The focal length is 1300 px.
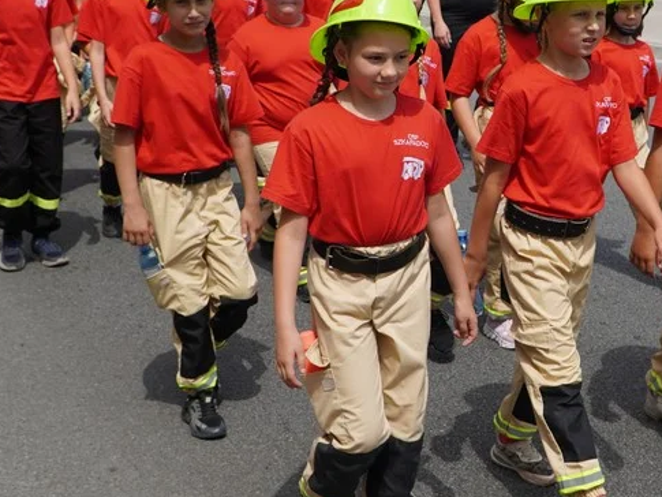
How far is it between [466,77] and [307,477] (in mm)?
2829

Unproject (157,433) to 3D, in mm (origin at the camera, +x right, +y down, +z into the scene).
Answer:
(-660, 713, 5180)

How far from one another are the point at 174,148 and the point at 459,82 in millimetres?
1671

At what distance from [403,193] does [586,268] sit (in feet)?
2.62

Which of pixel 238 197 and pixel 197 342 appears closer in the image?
pixel 197 342

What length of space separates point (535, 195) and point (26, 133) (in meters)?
4.27

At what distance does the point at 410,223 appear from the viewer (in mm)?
3774

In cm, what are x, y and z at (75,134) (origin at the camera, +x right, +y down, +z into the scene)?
(-221, -100, 1175)

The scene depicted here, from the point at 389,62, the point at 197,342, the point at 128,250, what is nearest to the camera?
the point at 389,62

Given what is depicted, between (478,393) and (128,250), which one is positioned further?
(128,250)

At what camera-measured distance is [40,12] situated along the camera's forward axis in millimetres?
7588

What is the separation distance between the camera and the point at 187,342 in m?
5.04

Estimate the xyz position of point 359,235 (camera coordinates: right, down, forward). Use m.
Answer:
(0.08, -0.04, 3.72)

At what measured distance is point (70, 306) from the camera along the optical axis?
687 cm

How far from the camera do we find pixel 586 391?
5277 millimetres

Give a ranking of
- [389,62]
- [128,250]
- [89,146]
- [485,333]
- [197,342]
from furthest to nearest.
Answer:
[89,146] → [128,250] → [485,333] → [197,342] → [389,62]

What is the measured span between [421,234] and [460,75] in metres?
2.47

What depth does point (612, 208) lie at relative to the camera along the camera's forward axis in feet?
27.4

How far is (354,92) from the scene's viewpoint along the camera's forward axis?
3.75 metres

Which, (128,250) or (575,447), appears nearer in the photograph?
(575,447)

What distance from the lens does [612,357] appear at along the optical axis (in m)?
5.68

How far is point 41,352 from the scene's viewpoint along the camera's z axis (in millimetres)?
6164

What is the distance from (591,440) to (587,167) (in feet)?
2.81
